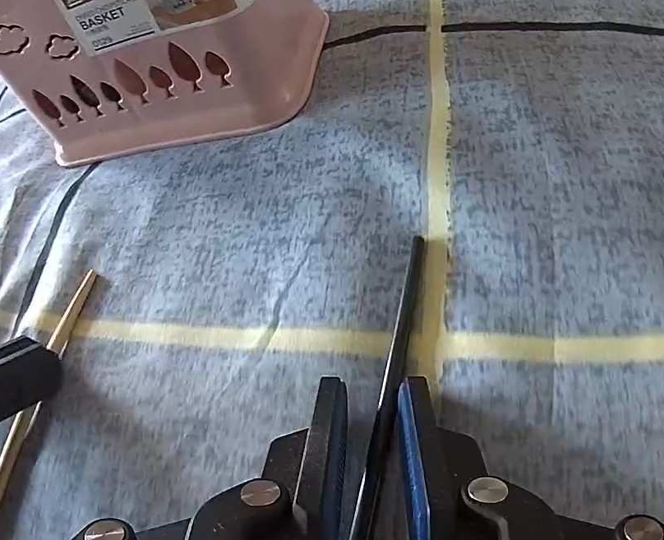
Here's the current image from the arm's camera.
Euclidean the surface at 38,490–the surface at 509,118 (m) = 0.212
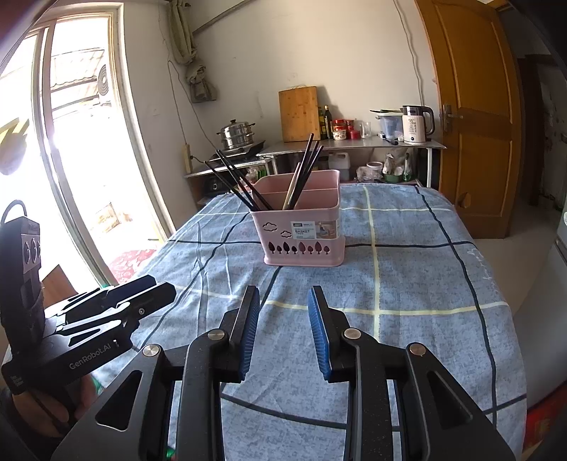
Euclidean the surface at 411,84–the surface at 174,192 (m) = 2.009
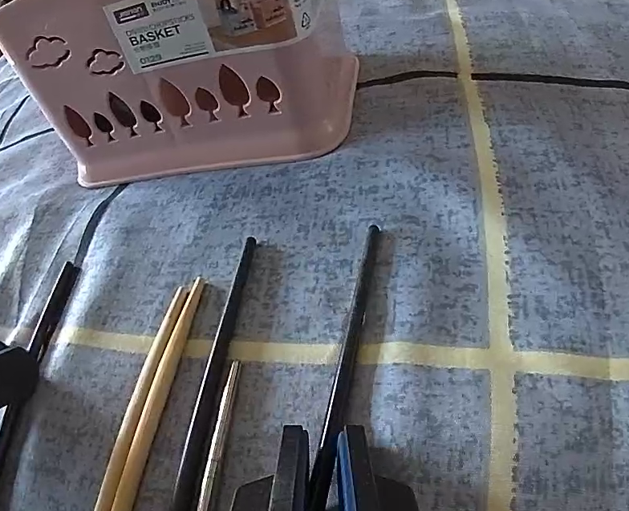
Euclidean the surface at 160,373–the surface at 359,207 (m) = 0.091
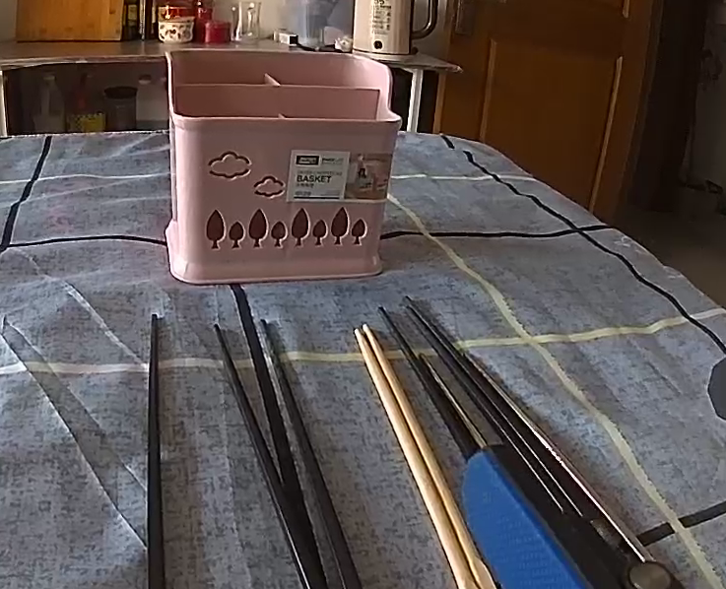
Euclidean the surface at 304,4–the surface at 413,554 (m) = 1.552
